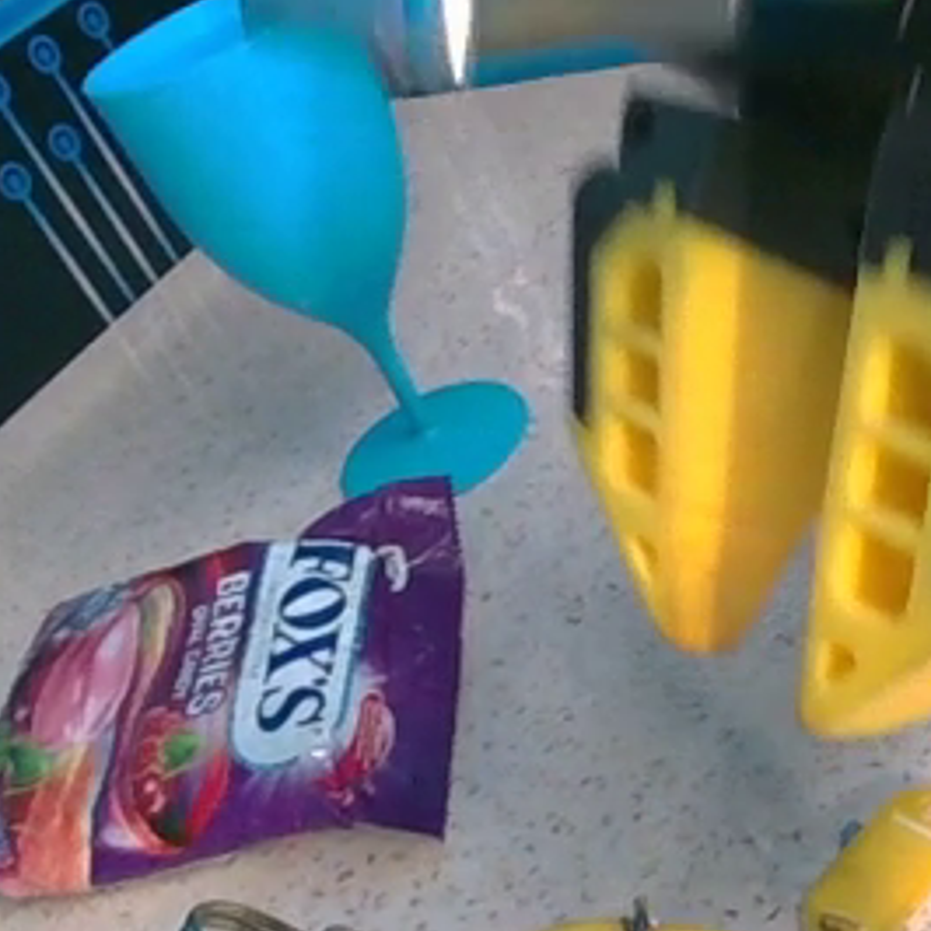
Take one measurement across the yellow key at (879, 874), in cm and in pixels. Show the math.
Physical size ≈ 2.1 cm
Edges: (846, 847), (919, 906)
Apparent size = √((919 − 846)² + (906 − 847)²) = 94 px
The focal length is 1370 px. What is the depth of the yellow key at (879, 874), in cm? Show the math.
Depth = focal length × physical size ÷ apparent size = 1370 × 2.1 ÷ 94 = 30.6 cm
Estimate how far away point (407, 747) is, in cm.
37.1
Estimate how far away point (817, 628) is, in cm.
17.3
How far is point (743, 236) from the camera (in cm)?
18.1
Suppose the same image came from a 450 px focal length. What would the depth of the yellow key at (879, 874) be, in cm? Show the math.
Depth = focal length × physical size ÷ apparent size = 450 × 2.1 ÷ 94 = 10.1 cm
